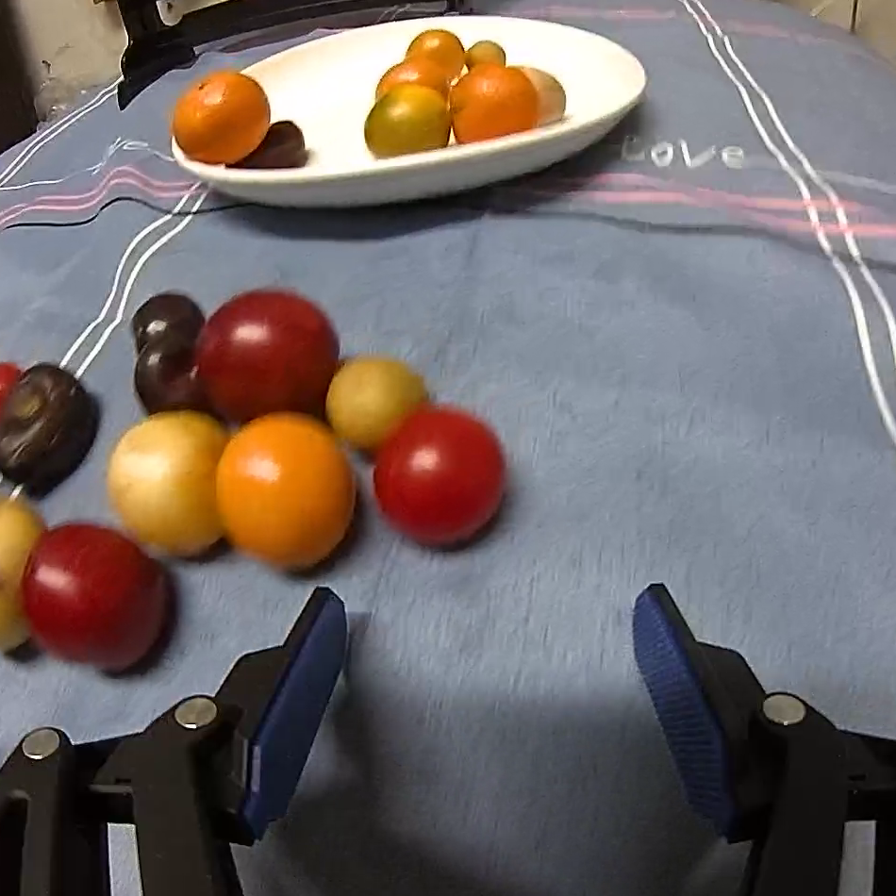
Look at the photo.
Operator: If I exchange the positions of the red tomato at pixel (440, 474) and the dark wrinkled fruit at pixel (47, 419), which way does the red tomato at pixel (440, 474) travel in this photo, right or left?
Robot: left
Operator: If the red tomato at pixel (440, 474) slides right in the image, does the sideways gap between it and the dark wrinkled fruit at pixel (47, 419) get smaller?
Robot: no
